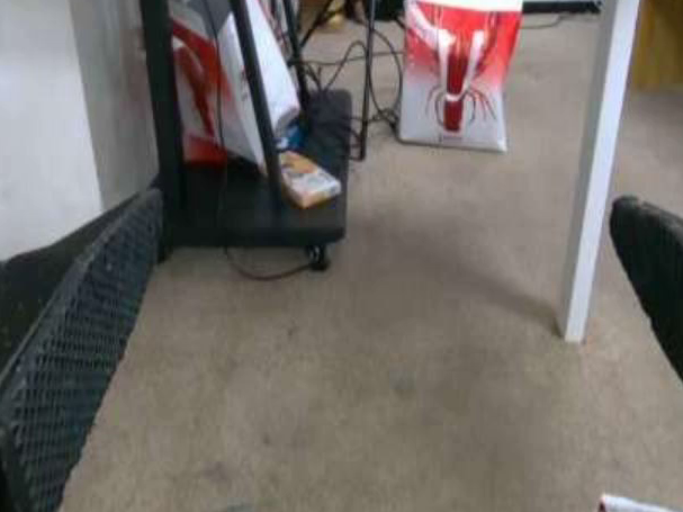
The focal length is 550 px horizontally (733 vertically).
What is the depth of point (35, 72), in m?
0.89
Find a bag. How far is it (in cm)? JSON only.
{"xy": [460, 39], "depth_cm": 140.4}
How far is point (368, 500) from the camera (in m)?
0.67
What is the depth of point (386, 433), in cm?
75.3
